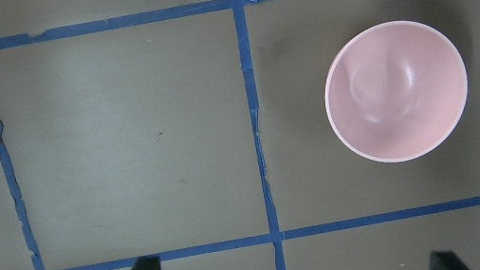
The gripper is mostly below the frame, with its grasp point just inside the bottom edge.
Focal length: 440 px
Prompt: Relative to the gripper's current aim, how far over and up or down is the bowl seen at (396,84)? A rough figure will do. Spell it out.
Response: right: one hundred thirteen millimetres, up: fifty-one millimetres

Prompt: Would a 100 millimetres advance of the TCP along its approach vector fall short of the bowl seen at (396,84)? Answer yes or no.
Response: yes

